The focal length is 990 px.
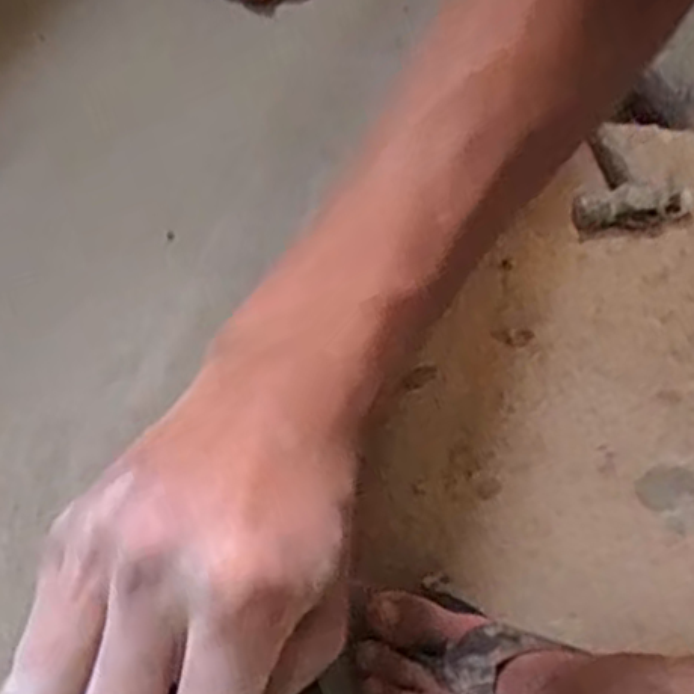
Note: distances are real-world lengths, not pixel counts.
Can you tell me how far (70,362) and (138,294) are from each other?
0.048m

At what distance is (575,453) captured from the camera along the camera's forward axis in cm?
71.4

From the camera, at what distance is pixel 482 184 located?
1.161 ft

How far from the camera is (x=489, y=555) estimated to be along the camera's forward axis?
25.89 inches

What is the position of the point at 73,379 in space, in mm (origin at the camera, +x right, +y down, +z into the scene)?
(-120, 14, 428)

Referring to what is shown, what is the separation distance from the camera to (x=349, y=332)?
1.061 feet

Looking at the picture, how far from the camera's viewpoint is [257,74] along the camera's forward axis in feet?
1.871

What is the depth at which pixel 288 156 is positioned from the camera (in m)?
0.517

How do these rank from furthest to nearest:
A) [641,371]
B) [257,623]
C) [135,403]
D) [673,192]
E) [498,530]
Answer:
1. [673,192]
2. [641,371]
3. [498,530]
4. [135,403]
5. [257,623]

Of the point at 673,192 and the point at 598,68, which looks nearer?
the point at 598,68

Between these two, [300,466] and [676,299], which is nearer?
[300,466]

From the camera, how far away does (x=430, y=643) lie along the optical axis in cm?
58.0

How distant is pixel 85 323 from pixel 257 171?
12.5cm

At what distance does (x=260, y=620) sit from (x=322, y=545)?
3.2cm

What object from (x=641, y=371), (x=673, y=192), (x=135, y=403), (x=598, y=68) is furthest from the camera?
(x=673, y=192)

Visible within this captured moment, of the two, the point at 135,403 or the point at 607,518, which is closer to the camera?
the point at 135,403

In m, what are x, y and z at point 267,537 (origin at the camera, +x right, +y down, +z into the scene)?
(-0.022, 0.052, 0.266)

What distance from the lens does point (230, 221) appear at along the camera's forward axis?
1.611ft

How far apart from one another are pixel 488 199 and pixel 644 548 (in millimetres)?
390

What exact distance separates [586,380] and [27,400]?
464 mm

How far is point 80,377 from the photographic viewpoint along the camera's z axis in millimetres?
429

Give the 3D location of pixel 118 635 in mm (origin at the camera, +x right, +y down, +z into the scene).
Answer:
(-60, 76, 256)

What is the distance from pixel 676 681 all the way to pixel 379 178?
30.6 centimetres
